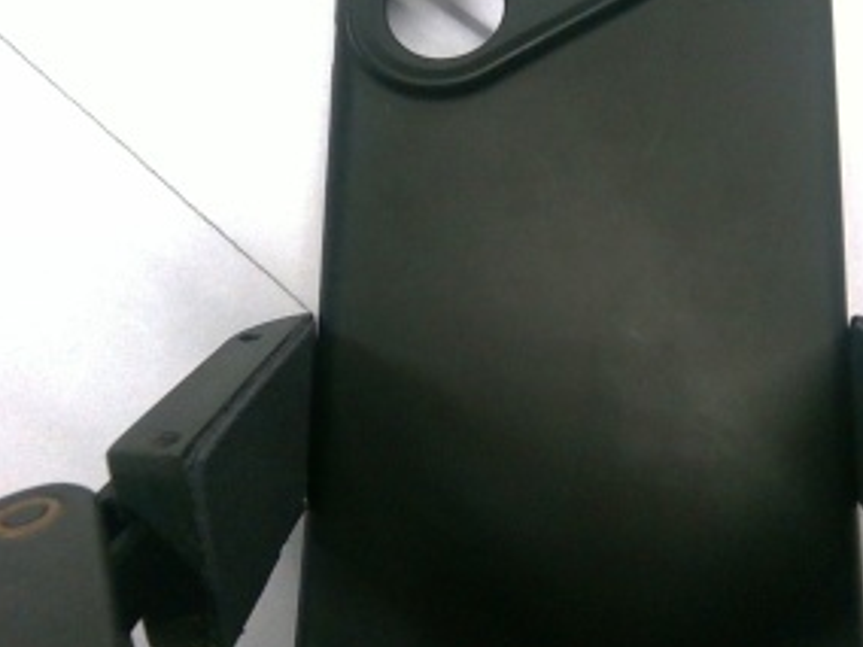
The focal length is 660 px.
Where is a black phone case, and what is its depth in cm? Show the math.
Pixel: (581, 523)
Edge pixels: (320, 321), (843, 321)
Span in pixels = 843 - 320 = 523 px
Real span ≈ 6.6 cm
Depth = focal length * real span / span in pixels = 660 * 6.6 / 523 = 8.3 cm
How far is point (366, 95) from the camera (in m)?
0.086
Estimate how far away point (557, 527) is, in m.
0.082
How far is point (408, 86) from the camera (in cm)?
8.5
